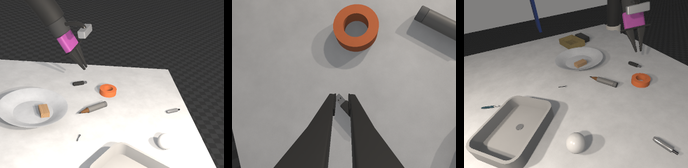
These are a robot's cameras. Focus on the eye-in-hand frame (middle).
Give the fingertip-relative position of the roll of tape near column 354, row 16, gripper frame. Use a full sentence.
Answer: From the current fingertip position, the roll of tape near column 354, row 16 is reached by moving 1.6 centimetres to the right, 5.4 centimetres up and 10.5 centimetres forward.
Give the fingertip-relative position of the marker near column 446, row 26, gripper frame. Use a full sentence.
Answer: From the current fingertip position, the marker near column 446, row 26 is reached by moving 12.2 centimetres to the right, 4.5 centimetres up and 7.8 centimetres forward.
